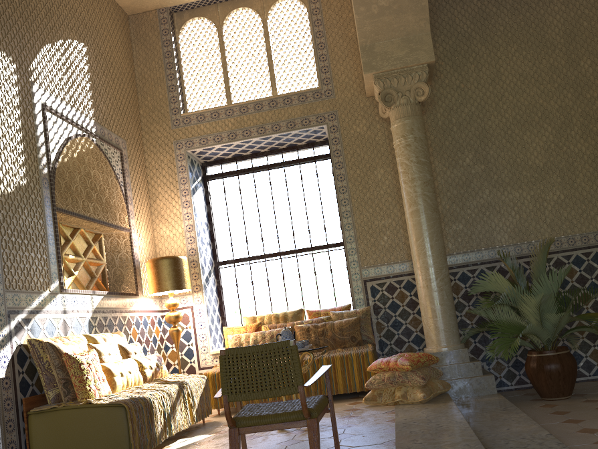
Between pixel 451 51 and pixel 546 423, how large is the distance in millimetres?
6949

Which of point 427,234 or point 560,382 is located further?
point 427,234

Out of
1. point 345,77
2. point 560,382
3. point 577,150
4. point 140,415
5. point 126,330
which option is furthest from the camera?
point 345,77

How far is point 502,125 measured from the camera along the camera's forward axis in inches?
429

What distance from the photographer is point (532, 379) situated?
8900mm

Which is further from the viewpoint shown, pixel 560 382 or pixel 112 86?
pixel 112 86

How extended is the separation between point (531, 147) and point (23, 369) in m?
8.92

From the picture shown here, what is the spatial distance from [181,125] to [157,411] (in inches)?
251

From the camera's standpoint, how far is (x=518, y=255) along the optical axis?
10506 mm

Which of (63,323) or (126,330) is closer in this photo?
(63,323)

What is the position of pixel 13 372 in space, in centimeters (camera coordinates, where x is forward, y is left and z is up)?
(671, 327, -169)

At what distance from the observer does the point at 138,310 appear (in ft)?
33.8

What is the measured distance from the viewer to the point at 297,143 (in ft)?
40.4

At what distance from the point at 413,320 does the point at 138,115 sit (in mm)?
6686

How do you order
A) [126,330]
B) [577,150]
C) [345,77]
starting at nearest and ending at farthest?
[126,330], [577,150], [345,77]

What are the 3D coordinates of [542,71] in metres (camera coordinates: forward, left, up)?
(10.92, -4.42, 2.78)

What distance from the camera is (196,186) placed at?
12.1 metres

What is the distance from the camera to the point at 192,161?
12073 mm

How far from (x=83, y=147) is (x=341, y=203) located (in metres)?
4.58

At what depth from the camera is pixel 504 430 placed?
21.3 feet

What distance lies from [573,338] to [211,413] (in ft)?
19.6

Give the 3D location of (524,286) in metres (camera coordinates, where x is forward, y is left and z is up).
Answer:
(9.43, -3.62, -0.99)

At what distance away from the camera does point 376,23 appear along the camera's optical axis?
400 inches
